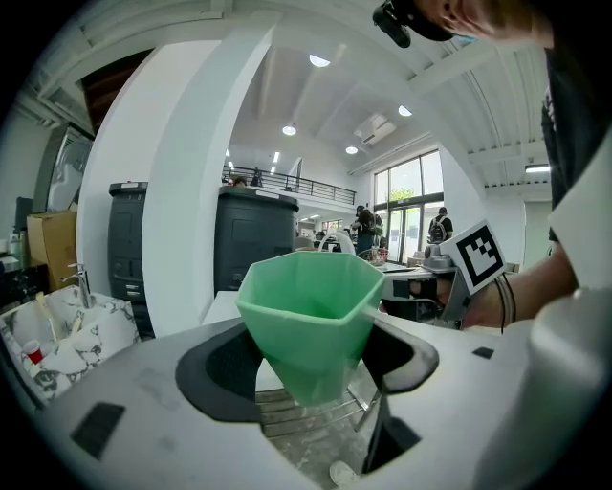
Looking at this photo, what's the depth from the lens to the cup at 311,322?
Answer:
0.2 feet
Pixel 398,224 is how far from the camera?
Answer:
17.4 feet
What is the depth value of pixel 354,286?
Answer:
0.3 feet
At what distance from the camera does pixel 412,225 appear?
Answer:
15.6 feet
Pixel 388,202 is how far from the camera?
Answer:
18.6 feet
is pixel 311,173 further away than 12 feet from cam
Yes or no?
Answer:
Yes
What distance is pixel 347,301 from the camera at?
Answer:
0.3 feet
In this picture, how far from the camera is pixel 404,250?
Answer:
16.5 feet
